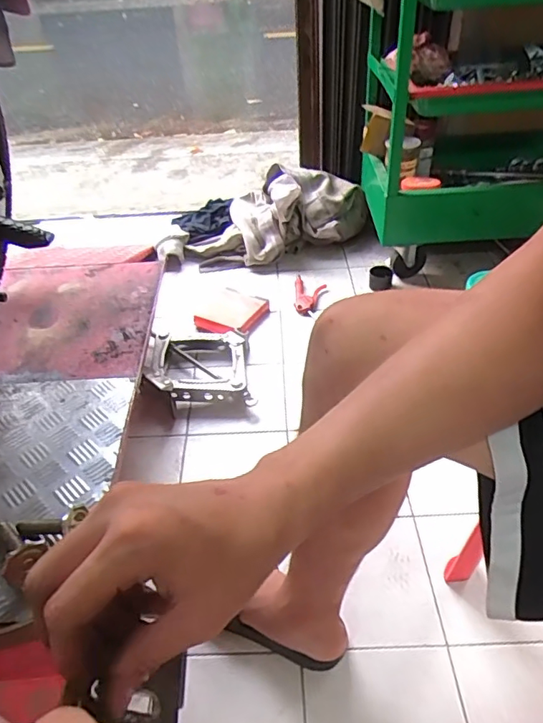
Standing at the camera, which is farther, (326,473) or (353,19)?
(353,19)

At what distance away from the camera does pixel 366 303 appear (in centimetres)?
41.0

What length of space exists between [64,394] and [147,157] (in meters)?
1.478

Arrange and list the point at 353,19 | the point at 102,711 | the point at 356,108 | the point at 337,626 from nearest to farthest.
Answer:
the point at 102,711 → the point at 337,626 → the point at 353,19 → the point at 356,108

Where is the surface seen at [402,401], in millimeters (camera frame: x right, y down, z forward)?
(74, 23, 292)

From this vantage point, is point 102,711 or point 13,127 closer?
point 102,711

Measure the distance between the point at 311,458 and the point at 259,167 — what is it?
193.7 centimetres

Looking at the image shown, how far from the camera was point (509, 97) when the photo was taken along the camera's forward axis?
112.1 cm

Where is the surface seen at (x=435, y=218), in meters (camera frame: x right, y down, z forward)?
(0.390, -0.339, 1.222)

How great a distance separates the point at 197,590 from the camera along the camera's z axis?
0.770 ft

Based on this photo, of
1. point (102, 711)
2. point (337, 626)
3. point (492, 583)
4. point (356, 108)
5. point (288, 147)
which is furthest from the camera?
point (288, 147)

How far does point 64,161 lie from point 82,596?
2.124 m

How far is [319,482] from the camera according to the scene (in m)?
0.269

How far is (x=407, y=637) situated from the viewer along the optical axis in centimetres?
70.5

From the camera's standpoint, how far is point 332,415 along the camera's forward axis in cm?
30.2

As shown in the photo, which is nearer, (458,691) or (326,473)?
(326,473)

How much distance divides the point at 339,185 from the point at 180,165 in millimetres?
812

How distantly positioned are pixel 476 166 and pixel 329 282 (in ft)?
1.670

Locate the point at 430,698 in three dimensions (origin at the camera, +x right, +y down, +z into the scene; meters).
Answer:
(0.203, 0.429, 0.656)

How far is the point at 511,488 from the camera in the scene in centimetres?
35.4

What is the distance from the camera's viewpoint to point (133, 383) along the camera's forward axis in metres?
0.838

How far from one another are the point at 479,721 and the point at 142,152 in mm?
2097

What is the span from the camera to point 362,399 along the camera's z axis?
30.1 cm
